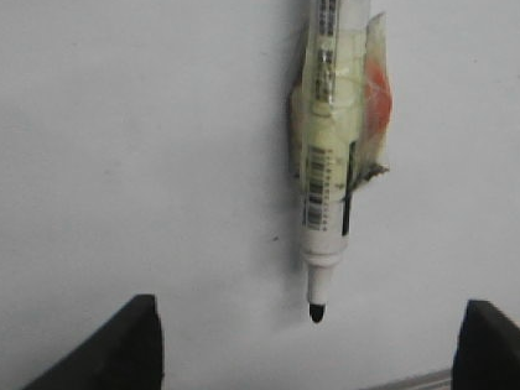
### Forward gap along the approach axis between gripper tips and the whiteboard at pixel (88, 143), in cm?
It's 6.7 cm.

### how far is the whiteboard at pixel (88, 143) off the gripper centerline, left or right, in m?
0.061 m to the left, approximately.

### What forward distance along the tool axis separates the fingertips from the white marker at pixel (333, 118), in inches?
The white marker at pixel (333, 118) is 2.1 in ahead.

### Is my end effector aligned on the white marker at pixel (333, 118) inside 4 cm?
yes

